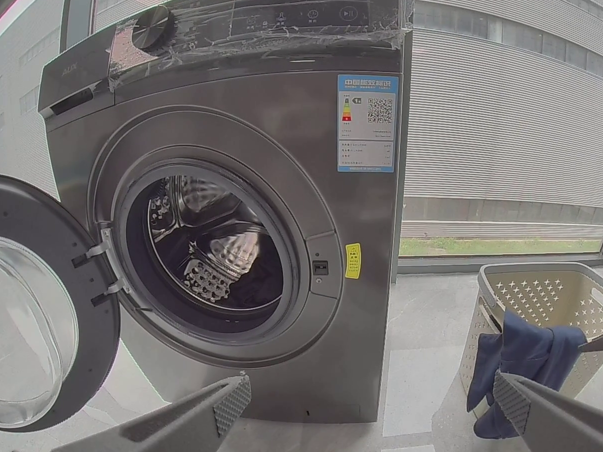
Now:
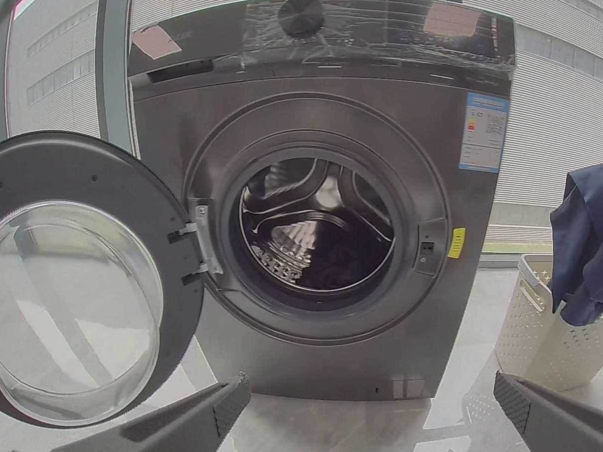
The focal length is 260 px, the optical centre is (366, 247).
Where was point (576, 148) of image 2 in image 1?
[556, 140]
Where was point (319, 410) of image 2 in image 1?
[256, 429]
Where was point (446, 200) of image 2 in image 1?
[329, 211]
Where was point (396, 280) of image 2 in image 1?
[295, 303]
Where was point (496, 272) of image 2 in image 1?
[471, 276]
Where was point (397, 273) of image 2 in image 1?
[294, 295]
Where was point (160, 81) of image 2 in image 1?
[61, 113]
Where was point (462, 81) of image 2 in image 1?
[327, 62]
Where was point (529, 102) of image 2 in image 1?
[500, 92]
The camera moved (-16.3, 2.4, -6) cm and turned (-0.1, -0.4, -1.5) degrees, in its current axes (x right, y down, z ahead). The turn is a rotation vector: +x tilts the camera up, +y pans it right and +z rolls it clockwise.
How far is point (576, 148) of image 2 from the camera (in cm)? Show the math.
In image 1: (556, 140)
Lens distortion: too large to triangulate
Depth ≈ 108.9 cm
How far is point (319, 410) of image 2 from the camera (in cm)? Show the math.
In image 1: (256, 429)
Lens distortion: too large to triangulate
Depth ≈ 60.1 cm
